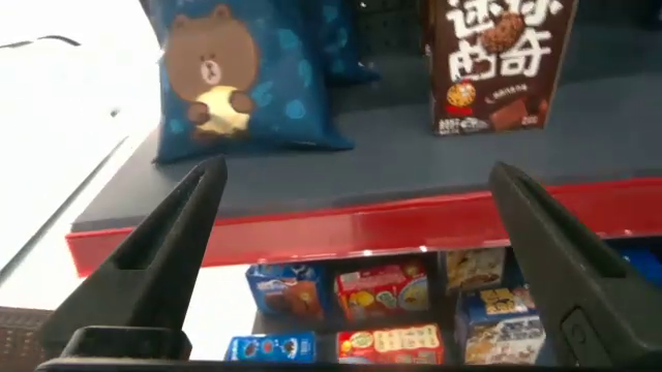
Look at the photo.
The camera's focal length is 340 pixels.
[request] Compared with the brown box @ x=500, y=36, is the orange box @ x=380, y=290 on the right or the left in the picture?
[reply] Left.
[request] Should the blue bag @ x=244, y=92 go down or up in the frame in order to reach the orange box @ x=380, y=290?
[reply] Down.
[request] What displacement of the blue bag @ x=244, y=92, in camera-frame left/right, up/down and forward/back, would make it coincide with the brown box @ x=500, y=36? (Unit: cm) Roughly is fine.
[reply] Right: 20 centimetres; up: 3 centimetres; back: 5 centimetres.
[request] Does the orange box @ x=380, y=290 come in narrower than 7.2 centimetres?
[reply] No.
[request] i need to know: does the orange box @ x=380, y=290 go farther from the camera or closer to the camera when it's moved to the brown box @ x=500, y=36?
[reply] Closer.
